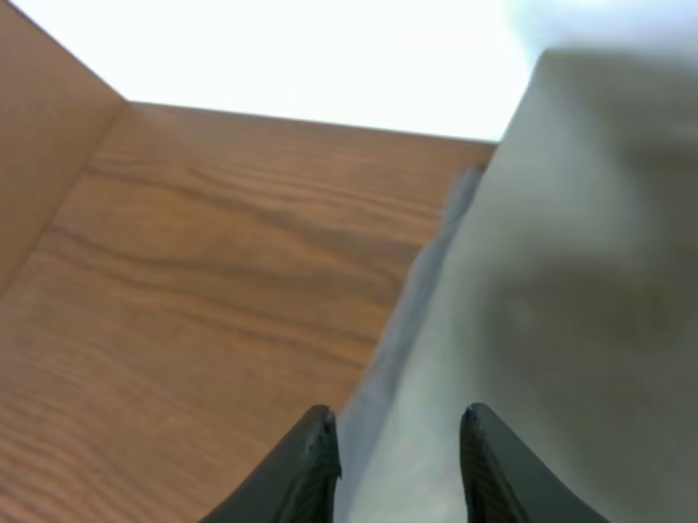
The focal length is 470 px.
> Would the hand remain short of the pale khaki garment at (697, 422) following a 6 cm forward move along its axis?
no
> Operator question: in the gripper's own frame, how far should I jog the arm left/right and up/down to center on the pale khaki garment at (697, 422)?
9.8 cm right and 4.1 cm down.
